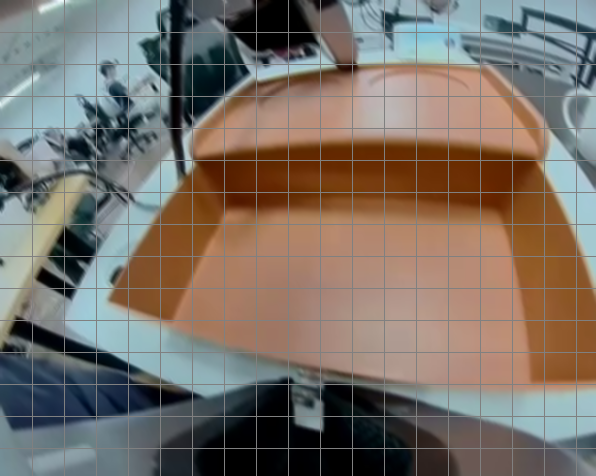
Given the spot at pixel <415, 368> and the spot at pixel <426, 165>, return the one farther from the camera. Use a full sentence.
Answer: Of the spot at pixel <415, 368> and the spot at pixel <426, 165>, the one farther from the camera is the spot at pixel <426, 165>.
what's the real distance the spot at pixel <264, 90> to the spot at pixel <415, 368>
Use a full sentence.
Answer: The direct distance between the spot at pixel <264, 90> and the spot at pixel <415, 368> works out to 275 mm.
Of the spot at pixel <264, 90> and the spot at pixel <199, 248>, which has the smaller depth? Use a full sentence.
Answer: For the spot at pixel <264, 90> versus the spot at pixel <199, 248>, closer to the camera is the spot at pixel <199, 248>.
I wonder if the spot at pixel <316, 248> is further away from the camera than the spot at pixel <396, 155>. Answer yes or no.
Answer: Yes.
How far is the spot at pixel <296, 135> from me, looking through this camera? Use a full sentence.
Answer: The camera sees the spot at pixel <296, 135> at a depth of 156 mm.
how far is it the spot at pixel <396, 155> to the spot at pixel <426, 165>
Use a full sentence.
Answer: The real-world distance between the spot at pixel <396, 155> and the spot at pixel <426, 165> is approximately 20 mm.
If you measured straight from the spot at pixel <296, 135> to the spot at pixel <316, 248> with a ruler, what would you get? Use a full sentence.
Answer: The distance of the spot at pixel <296, 135> from the spot at pixel <316, 248> is about 80 mm.
